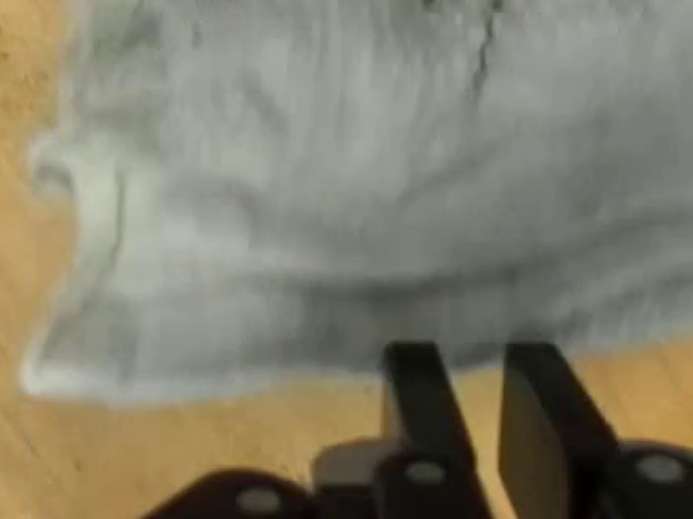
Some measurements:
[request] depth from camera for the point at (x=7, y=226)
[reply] 14.1 in, roughly.
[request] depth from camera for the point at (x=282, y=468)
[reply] 14.8 in, roughly.
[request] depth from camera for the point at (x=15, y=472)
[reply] 14.9 in, roughly.
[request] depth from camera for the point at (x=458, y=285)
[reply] 6.9 in, roughly.
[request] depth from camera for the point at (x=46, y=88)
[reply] 13.6 in, roughly.
